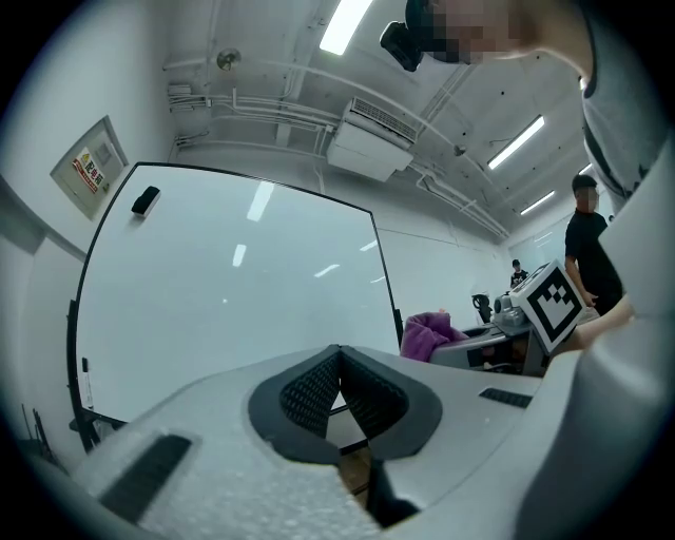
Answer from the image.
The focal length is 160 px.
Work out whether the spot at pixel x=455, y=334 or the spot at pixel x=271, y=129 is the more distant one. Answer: spot at pixel x=271, y=129
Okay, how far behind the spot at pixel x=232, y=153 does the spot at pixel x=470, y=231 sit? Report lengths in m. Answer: 1.6
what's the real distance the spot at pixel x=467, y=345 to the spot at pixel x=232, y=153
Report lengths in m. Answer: 2.3
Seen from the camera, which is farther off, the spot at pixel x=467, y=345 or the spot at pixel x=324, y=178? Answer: spot at pixel x=324, y=178
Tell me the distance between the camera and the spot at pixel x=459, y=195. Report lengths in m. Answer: 2.1
